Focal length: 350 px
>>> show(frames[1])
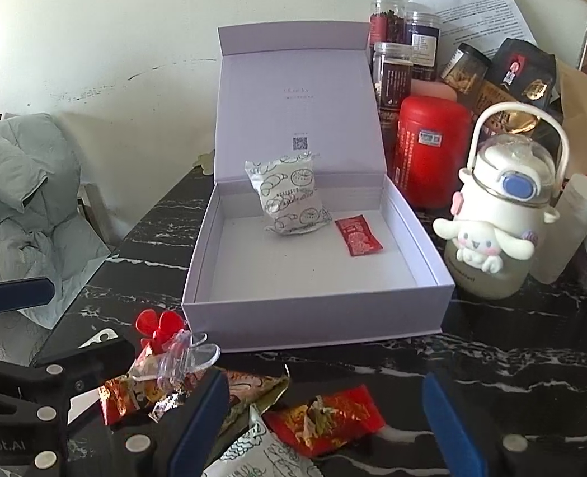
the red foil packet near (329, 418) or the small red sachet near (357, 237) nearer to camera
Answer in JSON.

{"estimate": "red foil packet"}

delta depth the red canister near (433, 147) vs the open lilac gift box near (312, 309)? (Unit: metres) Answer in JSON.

{"estimate_m": 0.154}

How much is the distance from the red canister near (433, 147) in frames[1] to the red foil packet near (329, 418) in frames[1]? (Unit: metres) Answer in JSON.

{"estimate_m": 0.359}

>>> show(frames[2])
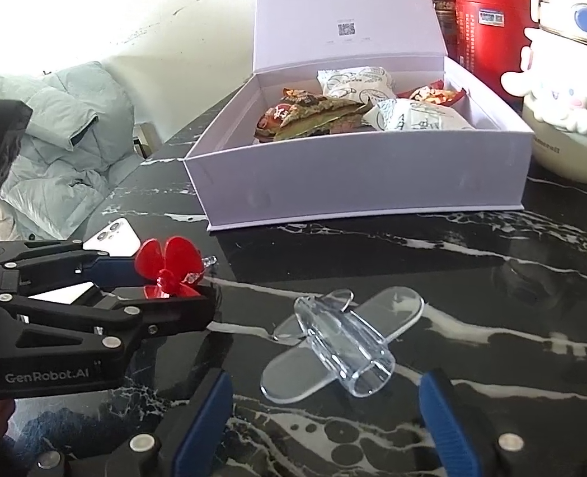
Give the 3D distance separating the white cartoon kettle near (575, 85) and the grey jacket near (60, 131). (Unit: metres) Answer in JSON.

{"estimate_m": 0.877}

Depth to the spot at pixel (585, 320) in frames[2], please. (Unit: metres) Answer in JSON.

{"estimate_m": 0.128}

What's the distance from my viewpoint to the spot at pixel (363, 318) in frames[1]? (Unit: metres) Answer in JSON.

{"estimate_m": 0.272}

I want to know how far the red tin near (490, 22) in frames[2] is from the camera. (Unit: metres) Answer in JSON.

{"estimate_m": 0.286}

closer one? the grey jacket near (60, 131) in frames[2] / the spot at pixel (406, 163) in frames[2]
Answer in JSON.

{"estimate": "spot at pixel (406, 163) in frames[2]"}

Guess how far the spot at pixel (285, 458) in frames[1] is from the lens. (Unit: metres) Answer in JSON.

{"estimate_m": 0.168}

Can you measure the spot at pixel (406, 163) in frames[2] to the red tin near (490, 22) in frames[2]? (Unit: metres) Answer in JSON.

{"estimate_m": 0.271}

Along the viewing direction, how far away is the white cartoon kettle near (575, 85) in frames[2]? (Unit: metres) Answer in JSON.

{"estimate_m": 0.153}

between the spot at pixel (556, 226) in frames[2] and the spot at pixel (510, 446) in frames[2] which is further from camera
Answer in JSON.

{"estimate": "spot at pixel (556, 226) in frames[2]"}

